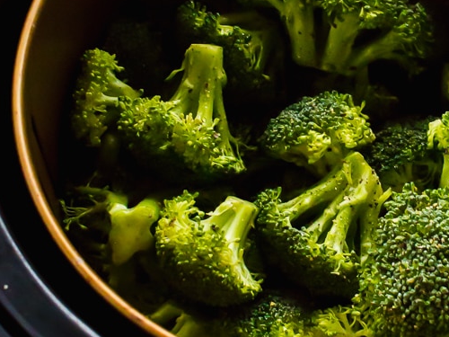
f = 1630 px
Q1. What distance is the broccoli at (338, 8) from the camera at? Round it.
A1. about 0.58 metres

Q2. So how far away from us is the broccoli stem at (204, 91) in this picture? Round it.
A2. about 0.57 metres

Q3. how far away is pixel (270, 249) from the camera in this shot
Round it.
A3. about 0.55 metres

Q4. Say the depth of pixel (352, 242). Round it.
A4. about 0.56 metres

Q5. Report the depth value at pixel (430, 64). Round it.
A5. about 0.61 metres

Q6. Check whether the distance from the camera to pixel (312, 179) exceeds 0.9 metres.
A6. no

